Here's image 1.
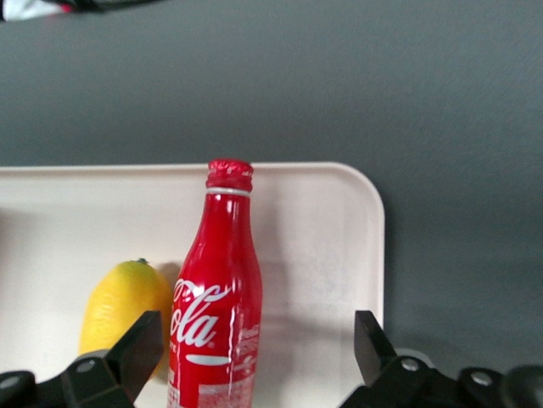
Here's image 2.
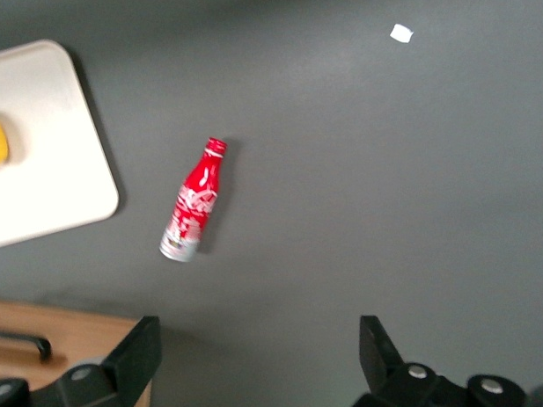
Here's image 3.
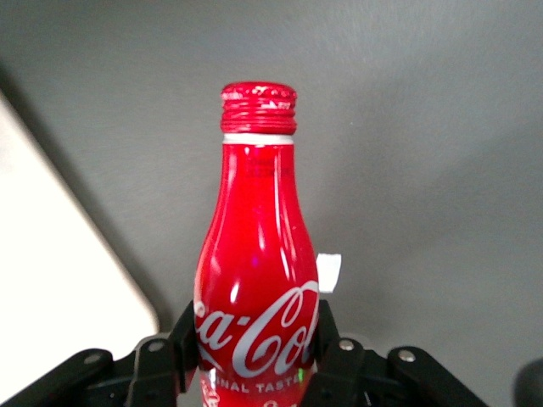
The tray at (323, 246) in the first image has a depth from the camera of 22.3 cm.
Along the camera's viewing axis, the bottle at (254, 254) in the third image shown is 10.7 cm out.
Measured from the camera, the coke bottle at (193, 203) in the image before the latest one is 48.0 cm away.
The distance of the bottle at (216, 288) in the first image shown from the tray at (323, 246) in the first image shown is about 8.4 cm.
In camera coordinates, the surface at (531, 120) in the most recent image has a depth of 21.4 cm.
